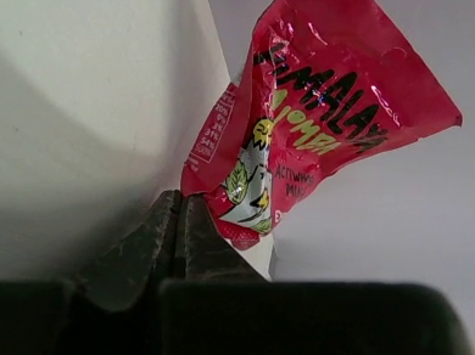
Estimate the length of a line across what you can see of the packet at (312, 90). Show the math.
Actual size ≈ 7.9 cm
Opposite edges: (183, 167), (404, 37)
Size in the image = √((404 - 183)² + (167 - 37)²) = 256 px
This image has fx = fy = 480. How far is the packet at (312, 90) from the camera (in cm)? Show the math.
Distance = focal length · actual size / size in the image = 480 · 7.9 / 256 = 14.8 cm
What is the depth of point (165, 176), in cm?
15.7
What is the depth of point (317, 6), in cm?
14.1
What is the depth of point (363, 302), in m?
0.03
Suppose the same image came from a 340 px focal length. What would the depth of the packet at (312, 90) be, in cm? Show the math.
Distance = focal length · actual size / size in the image = 340 · 7.9 / 256 = 10.5 cm
